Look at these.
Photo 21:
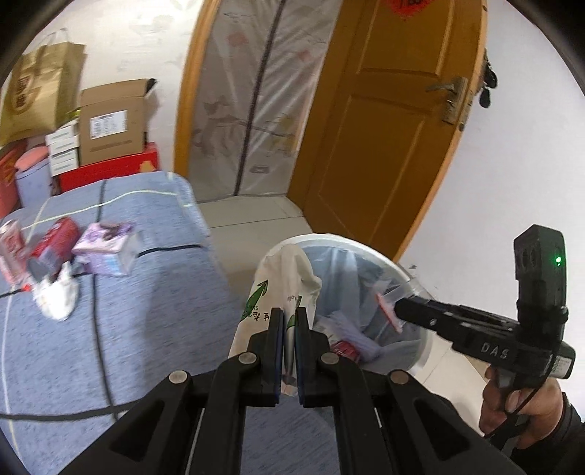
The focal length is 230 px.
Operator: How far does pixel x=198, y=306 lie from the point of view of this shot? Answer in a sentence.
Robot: It's 20.2cm away.
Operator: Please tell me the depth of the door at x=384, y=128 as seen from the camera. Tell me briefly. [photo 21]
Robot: 73.9cm, roughly.
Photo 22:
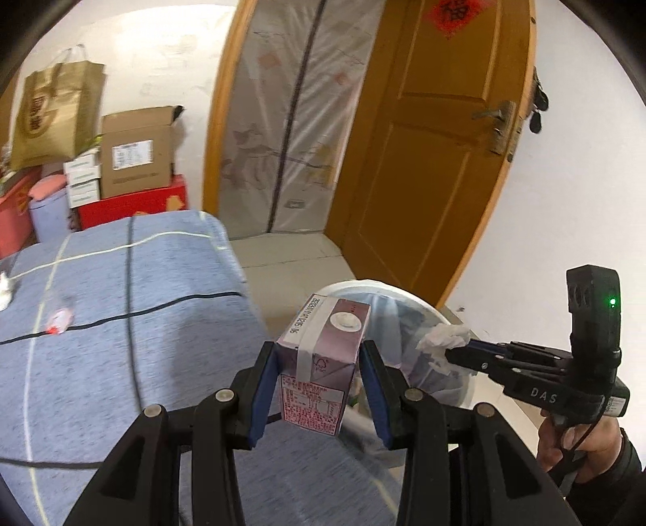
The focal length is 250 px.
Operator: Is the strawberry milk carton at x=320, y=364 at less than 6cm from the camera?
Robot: no
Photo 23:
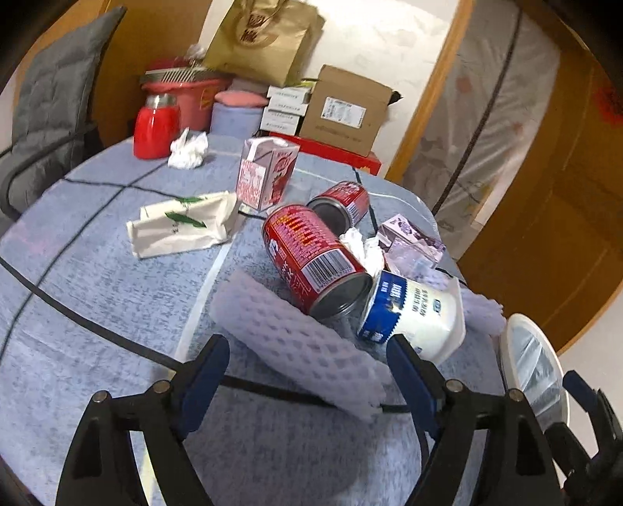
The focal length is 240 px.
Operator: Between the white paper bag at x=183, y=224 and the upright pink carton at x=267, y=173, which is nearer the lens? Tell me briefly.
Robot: The white paper bag.
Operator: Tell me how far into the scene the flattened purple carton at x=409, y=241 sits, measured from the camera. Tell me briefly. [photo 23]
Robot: 22.6cm.
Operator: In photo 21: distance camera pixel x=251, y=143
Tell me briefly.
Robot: 125.3cm.
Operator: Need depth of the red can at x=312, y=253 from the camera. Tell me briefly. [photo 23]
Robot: About 15.4cm.
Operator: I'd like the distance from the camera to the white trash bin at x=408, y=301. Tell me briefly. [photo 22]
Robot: Somewhere near 37.9cm.
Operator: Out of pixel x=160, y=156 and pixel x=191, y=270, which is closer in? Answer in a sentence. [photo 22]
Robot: Pixel x=191, y=270 is closer to the camera.
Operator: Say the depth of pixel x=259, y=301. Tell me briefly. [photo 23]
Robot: Maybe 12.6cm.
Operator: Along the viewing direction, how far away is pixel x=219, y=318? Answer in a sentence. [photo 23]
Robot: That's 13.2cm.
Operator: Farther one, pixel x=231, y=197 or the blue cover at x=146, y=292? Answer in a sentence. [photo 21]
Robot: Pixel x=231, y=197 is further.
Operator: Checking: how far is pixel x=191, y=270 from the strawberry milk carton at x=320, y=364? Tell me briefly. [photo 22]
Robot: Straight line: 27.2cm.
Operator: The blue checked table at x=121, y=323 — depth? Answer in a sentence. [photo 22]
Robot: I'd say 21.0cm.
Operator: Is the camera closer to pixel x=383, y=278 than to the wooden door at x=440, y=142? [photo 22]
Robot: no
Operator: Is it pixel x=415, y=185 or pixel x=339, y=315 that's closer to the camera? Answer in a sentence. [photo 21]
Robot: That would be pixel x=339, y=315.
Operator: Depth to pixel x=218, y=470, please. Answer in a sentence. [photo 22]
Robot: Its depth is about 4.5cm.
